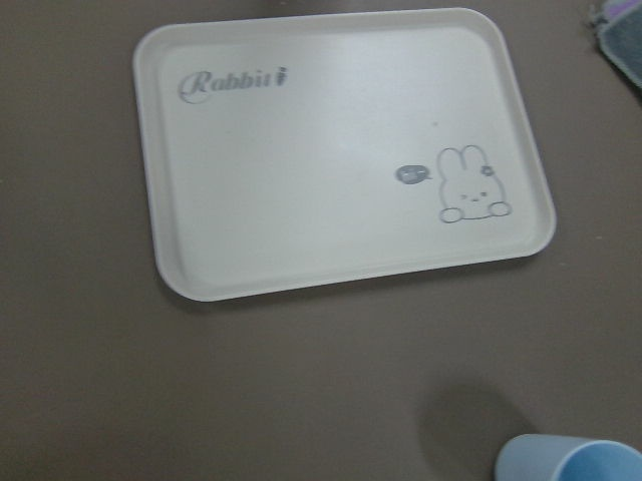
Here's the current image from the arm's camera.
(1) Find the distance between pixel (96, 438) and pixel (216, 238). Measure in cm.
Solution: 15.6 centimetres
(2) Looking at this photo, is pixel (337, 68) farther from the camera than pixel (96, 438)?
Solution: yes
(3) Give the depth of pixel (322, 105) relative to the camera. Measure in cm.
Solution: 38.0 centimetres
(4) What is the depth value of pixel (426, 149), in cm?
Solution: 38.2 centimetres
(5) What's the z-distance of pixel (216, 238) from the camera, in cm?
Solution: 34.8 centimetres
(6) At what distance from the camera does pixel (388, 31) appear, in cm?
Solution: 40.2 centimetres
